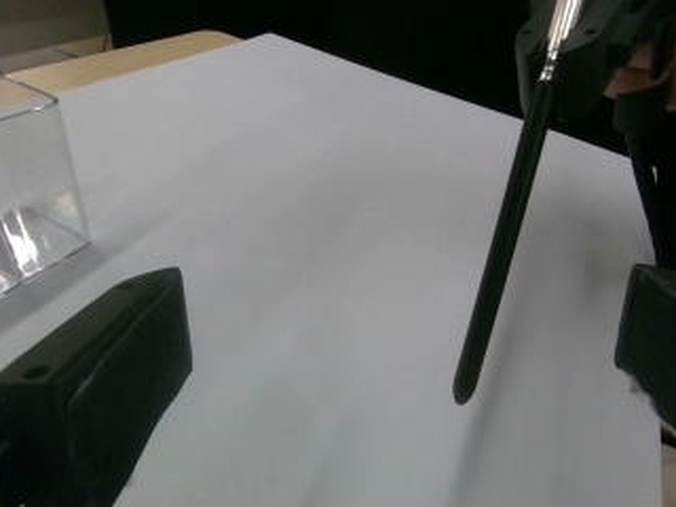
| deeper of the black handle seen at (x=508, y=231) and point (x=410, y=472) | point (x=410, y=472) |
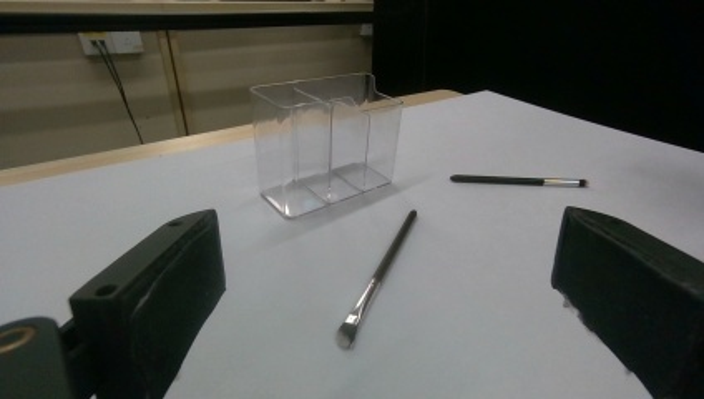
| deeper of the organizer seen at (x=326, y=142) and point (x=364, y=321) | the organizer seen at (x=326, y=142) |
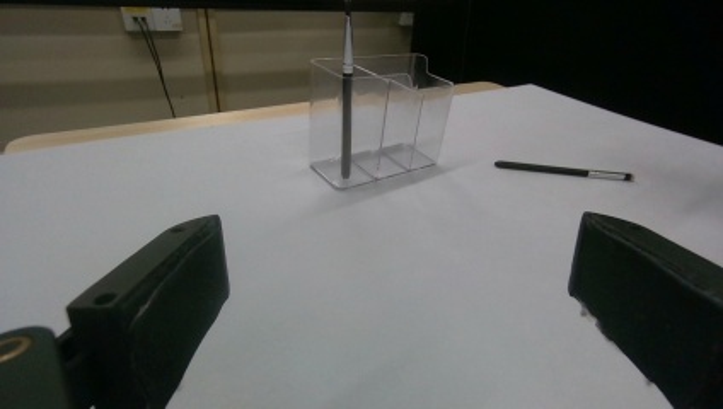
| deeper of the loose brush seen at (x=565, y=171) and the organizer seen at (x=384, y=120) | the loose brush |
